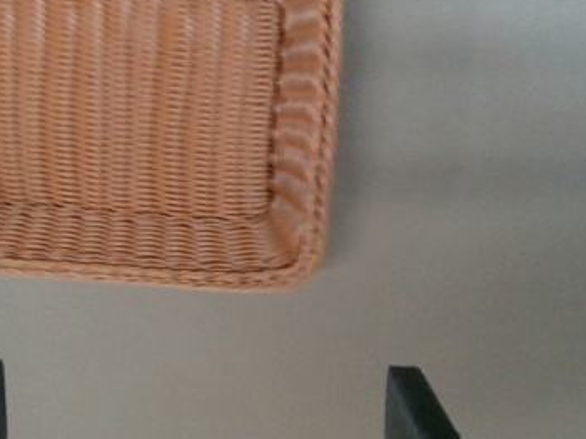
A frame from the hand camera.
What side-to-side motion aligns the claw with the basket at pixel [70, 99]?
0.118 m left.
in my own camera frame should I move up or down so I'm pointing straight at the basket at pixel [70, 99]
Up.
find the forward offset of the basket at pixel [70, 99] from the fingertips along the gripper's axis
About 0.342 m.
